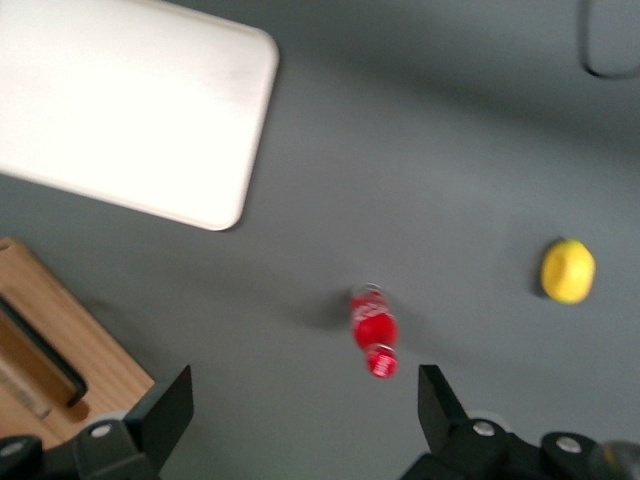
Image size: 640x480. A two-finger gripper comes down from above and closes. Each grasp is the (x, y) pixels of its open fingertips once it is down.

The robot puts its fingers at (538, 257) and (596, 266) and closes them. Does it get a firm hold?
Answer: Yes

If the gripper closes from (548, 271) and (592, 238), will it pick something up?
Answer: No

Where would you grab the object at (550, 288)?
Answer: [[536, 259], [593, 279]]

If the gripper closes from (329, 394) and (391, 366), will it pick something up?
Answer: No

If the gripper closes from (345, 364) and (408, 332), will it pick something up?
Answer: Yes

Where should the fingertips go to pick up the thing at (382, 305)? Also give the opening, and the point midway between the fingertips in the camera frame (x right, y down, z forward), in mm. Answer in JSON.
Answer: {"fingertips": [[354, 351], [401, 341]], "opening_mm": 51, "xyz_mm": [56, 112, 408]}

